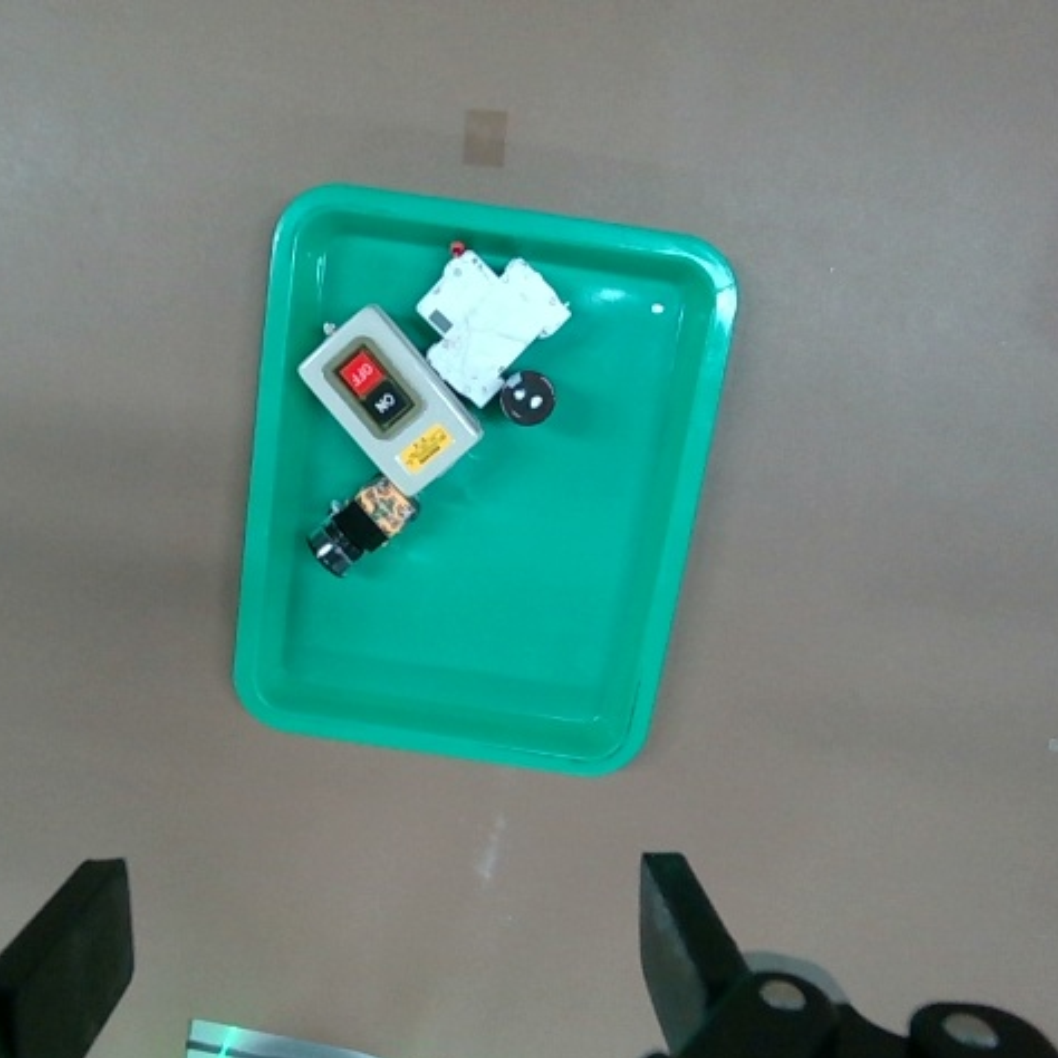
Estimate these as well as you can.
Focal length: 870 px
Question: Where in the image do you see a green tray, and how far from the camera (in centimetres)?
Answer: (617, 668), 55.5 cm

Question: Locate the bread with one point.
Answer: Not in view.

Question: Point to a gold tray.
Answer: No gold tray visible.

